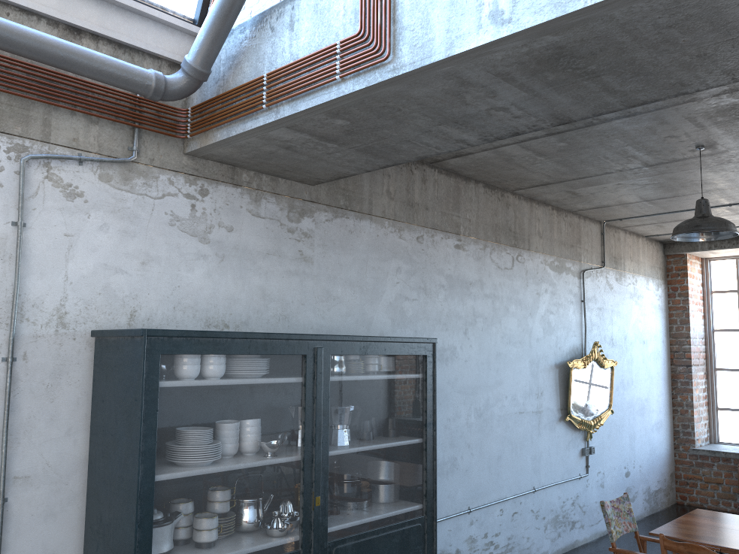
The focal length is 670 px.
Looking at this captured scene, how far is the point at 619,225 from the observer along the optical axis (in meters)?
8.95

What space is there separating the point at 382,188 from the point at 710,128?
8.38 feet

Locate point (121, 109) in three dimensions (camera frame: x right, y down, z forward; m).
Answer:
(-1.45, -0.98, 3.89)

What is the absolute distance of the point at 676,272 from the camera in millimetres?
10138

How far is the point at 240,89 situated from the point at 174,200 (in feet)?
2.78

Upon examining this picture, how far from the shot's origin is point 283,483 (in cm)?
390

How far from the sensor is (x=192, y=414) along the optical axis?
11.5ft

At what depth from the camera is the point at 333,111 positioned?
3.45 metres

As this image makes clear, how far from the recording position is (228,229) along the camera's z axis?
4.43 metres

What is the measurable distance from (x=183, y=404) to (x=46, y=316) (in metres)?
0.88

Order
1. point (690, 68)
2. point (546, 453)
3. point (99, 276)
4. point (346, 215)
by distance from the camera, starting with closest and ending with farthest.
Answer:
point (690, 68), point (99, 276), point (346, 215), point (546, 453)

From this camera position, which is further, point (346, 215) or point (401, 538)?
point (346, 215)

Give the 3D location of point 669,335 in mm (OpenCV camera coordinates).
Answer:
(4555, 891, 10128)

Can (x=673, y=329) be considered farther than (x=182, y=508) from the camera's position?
Yes

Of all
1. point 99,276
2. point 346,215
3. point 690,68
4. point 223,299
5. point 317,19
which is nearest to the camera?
point 690,68

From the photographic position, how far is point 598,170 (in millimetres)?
6238

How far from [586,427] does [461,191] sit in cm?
338

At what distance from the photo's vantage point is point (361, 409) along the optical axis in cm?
442

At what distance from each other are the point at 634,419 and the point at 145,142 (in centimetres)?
748

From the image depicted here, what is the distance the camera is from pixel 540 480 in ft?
23.3

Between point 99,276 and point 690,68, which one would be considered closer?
point 690,68

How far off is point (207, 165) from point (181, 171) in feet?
0.66

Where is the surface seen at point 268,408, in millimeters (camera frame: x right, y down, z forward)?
(-588, 762, 3861)
